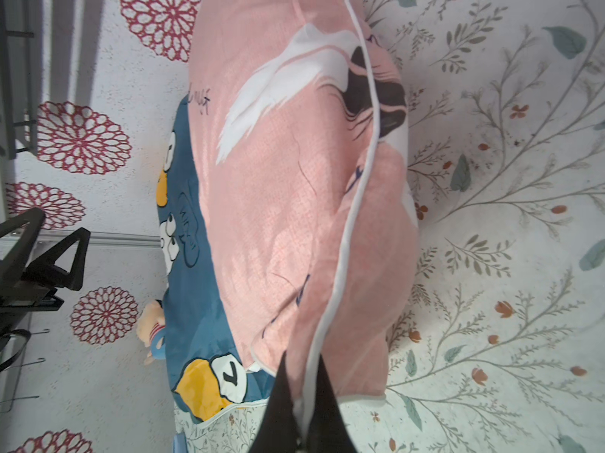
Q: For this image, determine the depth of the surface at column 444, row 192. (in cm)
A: approx. 24.4 cm
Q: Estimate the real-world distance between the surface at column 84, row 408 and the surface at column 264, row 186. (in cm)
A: approx. 86.9 cm
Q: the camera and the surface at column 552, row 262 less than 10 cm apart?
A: no
